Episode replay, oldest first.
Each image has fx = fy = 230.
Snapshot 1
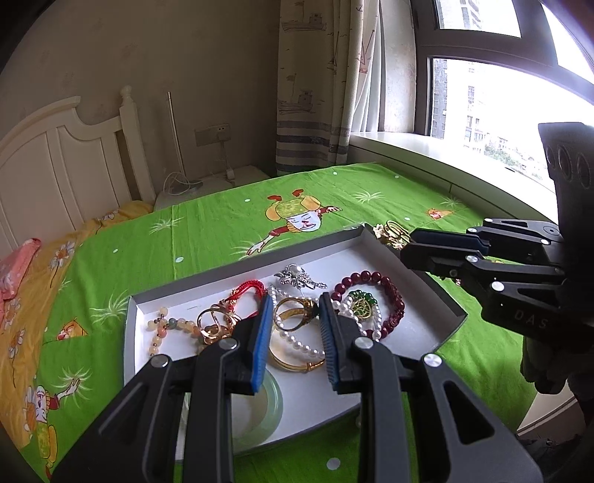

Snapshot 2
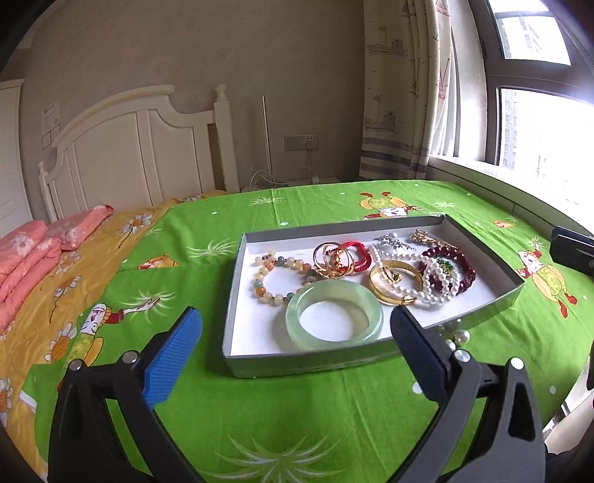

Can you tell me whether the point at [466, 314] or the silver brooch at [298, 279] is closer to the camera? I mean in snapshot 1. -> the point at [466, 314]
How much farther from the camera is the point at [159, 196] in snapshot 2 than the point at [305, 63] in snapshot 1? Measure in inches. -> 16.3 in
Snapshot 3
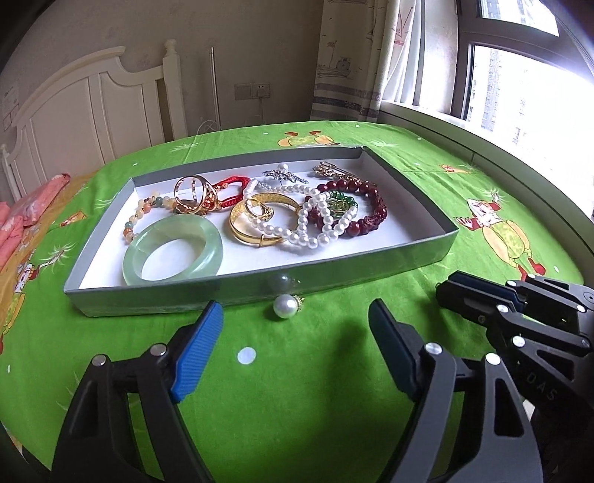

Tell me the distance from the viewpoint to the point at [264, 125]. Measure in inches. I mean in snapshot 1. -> about 41.4 in
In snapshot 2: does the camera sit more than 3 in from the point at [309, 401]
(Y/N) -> Y
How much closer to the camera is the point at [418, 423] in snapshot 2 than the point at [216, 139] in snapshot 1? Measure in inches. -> 34.8 in
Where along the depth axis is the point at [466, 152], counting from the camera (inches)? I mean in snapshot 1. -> about 22.7 in
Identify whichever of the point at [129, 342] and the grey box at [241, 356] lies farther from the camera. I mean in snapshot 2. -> the point at [129, 342]
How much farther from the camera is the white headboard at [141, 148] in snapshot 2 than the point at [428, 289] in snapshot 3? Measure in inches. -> 31.7 in
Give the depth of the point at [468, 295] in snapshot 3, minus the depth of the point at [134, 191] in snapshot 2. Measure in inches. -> -37.1 in
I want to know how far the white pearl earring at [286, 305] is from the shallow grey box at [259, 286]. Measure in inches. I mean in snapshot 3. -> about 0.7 in
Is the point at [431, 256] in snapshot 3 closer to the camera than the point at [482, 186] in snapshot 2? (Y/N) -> Y
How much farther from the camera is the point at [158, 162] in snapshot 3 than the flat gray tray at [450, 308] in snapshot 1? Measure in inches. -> 6.3 in
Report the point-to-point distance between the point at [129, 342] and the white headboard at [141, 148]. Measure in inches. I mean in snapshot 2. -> about 47.1 in
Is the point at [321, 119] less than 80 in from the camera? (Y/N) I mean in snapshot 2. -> Y
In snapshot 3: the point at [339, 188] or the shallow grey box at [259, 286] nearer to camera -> the shallow grey box at [259, 286]
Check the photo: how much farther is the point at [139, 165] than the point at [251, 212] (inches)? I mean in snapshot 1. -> about 17.1 in
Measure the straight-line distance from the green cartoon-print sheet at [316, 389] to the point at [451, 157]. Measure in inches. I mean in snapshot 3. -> about 19.0 in
